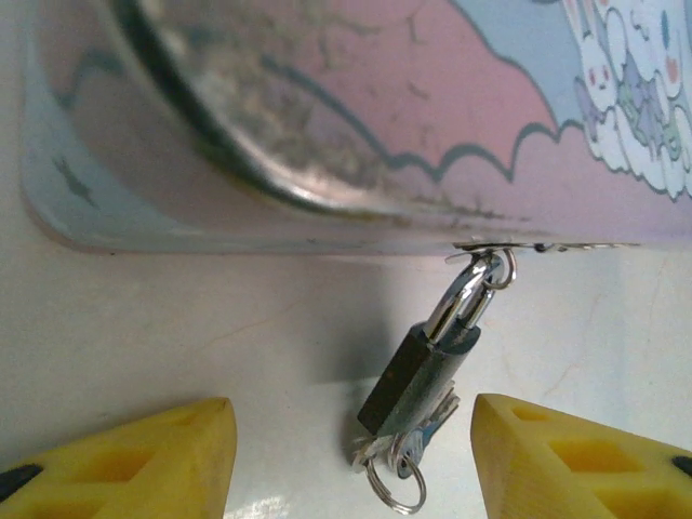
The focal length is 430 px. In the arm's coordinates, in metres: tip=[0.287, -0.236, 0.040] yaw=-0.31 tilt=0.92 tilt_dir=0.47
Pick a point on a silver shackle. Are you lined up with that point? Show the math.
Silver shackle: pixel (467, 294)
Going straight down, the gripper lands at: (295, 399)
Offset right in the image ≈ 0.017 m
Offset up in the image ≈ 0.025 m
Image right, in the arm's axes = (cos(yaw), sin(yaw)) = (cos(-0.31), sin(-0.31)) = (0.952, -0.305)
Image up, in the arm's axes = (-sin(yaw), cos(yaw)) = (0.305, 0.952)
Move = offset right × image right + offset up × image up = 0.017 × (0.952, -0.305) + 0.025 × (0.305, 0.952) = (0.024, 0.019) m
New position = tip + move = (0.287, -0.236) + (0.024, 0.019) = (0.311, -0.217) m
Distance to move = √(0.024² + 0.019²) = 0.031 m
Lined up (within 0.02 m)? 0.031 ≥ 0.02, so no
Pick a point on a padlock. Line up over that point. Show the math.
Padlock: pixel (416, 373)
Going straight down, the gripper lands at: (295, 399)
Offset right in the image ≈ 0.015 m
Offset up in the image ≈ 0.008 m
Image right, in the arm's axes = (cos(yaw), sin(yaw)) = (cos(-0.31), sin(-0.31)) = (0.952, -0.305)
Image up, in the arm's axes = (-sin(yaw), cos(yaw)) = (0.305, 0.952)
Move = offset right × image right + offset up × image up = 0.015 × (0.952, -0.305) + 0.008 × (0.305, 0.952) = (0.017, 0.003) m
New position = tip + move = (0.287, -0.236) + (0.017, 0.003) = (0.304, -0.233) m
Distance to move = √(0.017² + 0.003²) = 0.017 m
Lined up to begin with (within 0.02 m)? 0.017 < 0.02, so yes
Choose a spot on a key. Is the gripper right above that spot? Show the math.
Key: pixel (402, 446)
Going straight down, the gripper lands at: (295, 399)
Offset right in the image ≈ 0.030 m
Offset up in the image ≈ -0.016 m
Image right, in the arm's axes = (cos(yaw), sin(yaw)) = (cos(-0.31), sin(-0.31)) = (0.952, -0.305)
Image up, in the arm's axes = (-sin(yaw), cos(yaw)) = (0.305, 0.952)
Move = offset right × image right + offset up × image up = 0.030 × (0.952, -0.305) + (-0.016) × (0.305, 0.952) = (0.024, -0.024) m
New position = tip + move = (0.287, -0.236) + (0.024, -0.024) = (0.311, -0.260) m
Distance to move = √(0.024² + (-0.024)²) = 0.034 m
Lined up (within 0.02 m)? 0.034 ≥ 0.02, so no
